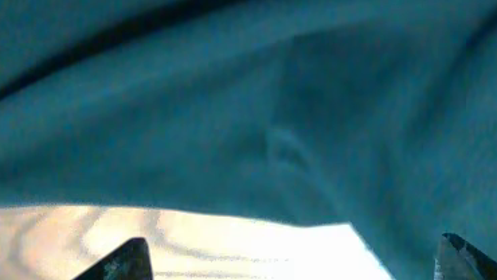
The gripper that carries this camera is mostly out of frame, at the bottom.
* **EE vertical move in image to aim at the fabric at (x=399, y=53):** Up.
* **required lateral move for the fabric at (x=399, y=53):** Right.
